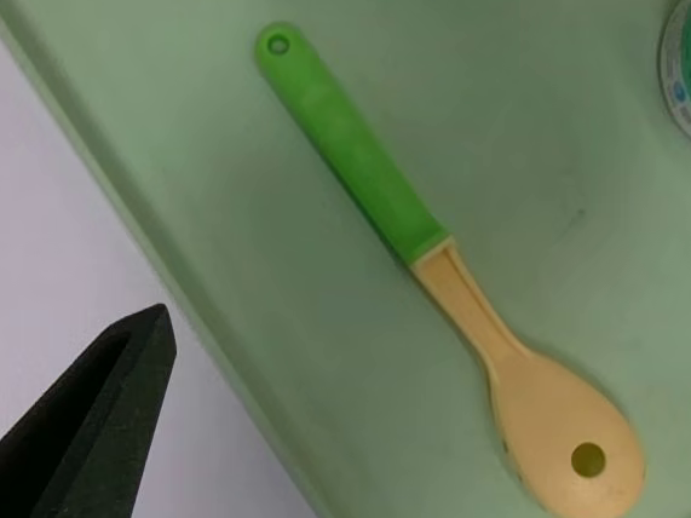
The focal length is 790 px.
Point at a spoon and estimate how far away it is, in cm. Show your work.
Location: (458, 286)
Endpoints: (254, 51), (625, 514)
Apparent size = √((625 − 254)² + (514 − 51)²) = 593 px
Actual size ≈ 16.8 cm
Distance from the camera = focal length × actual size ÷ apparent size = 790 × 16.8 ÷ 593 = 22.4 cm
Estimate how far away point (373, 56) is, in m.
0.228
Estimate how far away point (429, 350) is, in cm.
23.6
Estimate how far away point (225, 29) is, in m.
0.222
